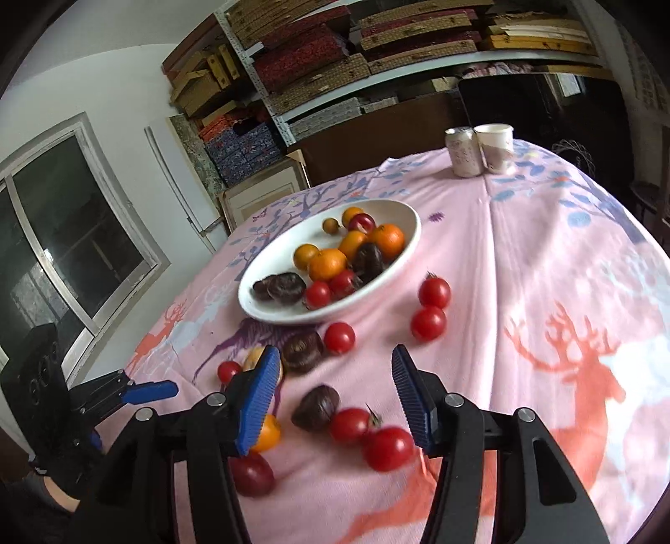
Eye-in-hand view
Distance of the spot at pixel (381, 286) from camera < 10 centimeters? no
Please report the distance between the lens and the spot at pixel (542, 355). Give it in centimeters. approx. 14.0 centimeters
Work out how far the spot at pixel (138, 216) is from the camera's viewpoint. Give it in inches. approx. 42.8 inches
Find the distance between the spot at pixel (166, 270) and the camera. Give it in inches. approx. 48.6 inches
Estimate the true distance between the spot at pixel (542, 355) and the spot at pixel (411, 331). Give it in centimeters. approx. 11.1 centimeters
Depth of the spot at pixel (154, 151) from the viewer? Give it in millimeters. approx. 1128 millimeters
